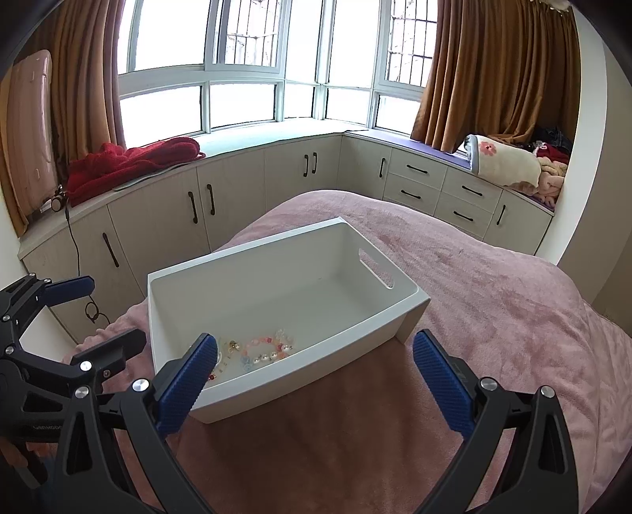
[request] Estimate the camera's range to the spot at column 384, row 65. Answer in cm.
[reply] 147.7 centimetres.
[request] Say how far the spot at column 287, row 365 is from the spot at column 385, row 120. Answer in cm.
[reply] 216.3 centimetres.
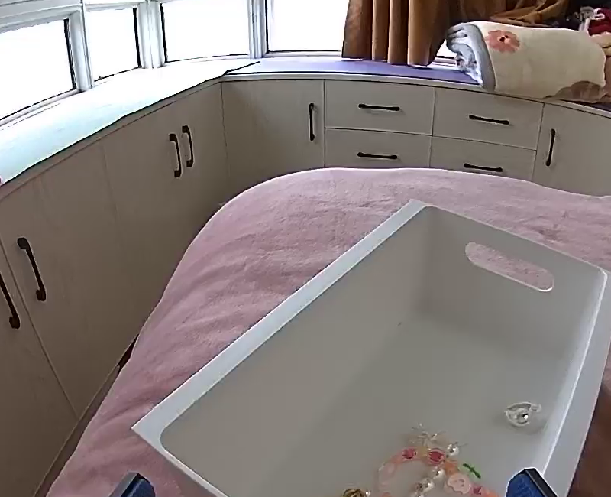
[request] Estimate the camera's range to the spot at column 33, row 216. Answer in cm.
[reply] 75.5 centimetres.
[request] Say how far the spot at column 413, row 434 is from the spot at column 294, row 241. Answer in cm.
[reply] 26.4 centimetres.
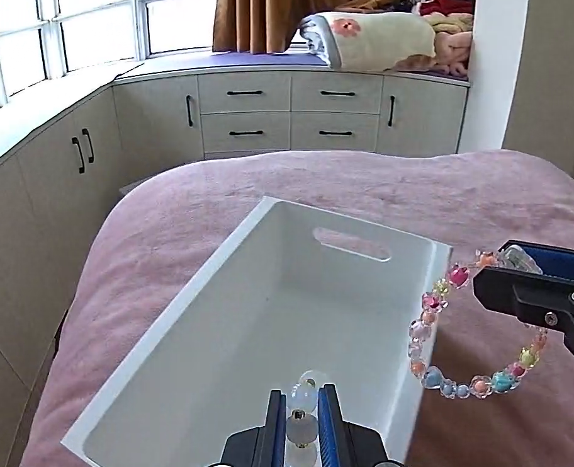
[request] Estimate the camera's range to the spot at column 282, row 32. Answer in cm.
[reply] 163.7 centimetres.
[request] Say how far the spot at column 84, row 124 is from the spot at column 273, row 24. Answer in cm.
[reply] 95.0 centimetres.
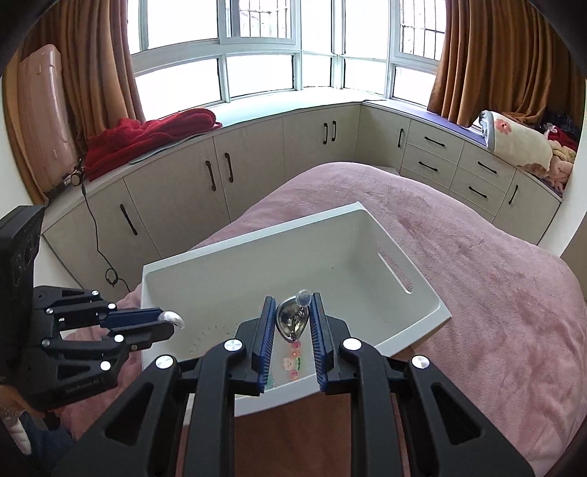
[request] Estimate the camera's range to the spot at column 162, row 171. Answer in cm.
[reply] 63.9 centimetres.
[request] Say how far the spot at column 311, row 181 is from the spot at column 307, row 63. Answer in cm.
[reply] 174.3 centimetres.
